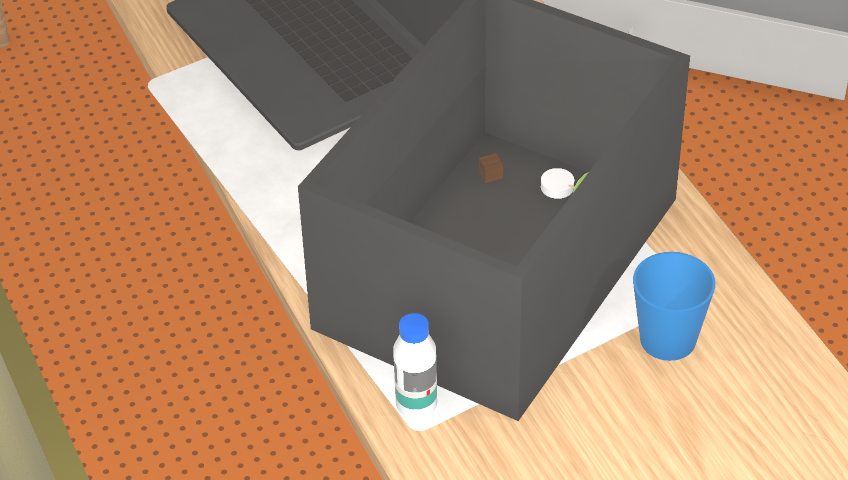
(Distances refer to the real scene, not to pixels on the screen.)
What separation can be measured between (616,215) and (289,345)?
96.5 centimetres

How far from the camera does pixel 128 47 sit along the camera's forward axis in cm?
346.5

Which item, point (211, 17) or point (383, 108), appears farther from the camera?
point (211, 17)

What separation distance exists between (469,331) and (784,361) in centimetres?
36.0

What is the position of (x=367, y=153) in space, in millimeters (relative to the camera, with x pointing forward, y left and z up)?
(2111, 60, 92)

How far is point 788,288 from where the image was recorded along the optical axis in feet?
9.970

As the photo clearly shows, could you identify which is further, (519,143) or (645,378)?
(519,143)

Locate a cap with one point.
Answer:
(557, 183)

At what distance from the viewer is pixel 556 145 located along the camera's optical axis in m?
2.336

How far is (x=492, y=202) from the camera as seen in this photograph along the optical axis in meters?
2.305

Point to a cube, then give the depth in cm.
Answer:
[490,168], 231.3 cm

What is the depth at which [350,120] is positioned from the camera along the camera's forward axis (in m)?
2.395

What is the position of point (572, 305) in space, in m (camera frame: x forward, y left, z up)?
(2.101, -0.157, -0.069)

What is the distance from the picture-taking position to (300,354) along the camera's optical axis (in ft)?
9.728

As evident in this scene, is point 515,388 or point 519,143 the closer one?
point 515,388

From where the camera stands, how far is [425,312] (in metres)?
2.043

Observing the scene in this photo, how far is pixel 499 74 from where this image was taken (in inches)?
90.89

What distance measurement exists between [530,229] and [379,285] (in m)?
0.281

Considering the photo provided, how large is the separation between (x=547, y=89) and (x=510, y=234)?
173mm
